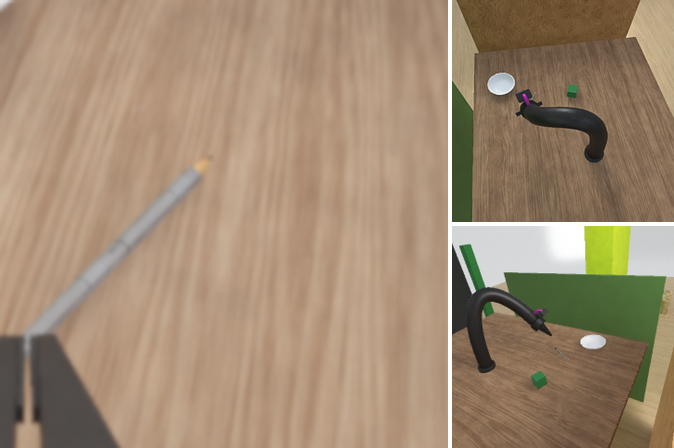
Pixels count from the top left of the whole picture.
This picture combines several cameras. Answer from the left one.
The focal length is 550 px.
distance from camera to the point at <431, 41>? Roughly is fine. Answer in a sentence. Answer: The point at <431, 41> has a depth from the camera of 35 cm.
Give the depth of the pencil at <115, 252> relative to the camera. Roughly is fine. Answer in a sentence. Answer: The camera is separated from the pencil at <115, 252> by 22 cm.
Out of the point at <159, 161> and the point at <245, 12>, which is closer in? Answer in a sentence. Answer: Measured from the camera, the closer of the point at <159, 161> and the point at <245, 12> is the point at <159, 161>.
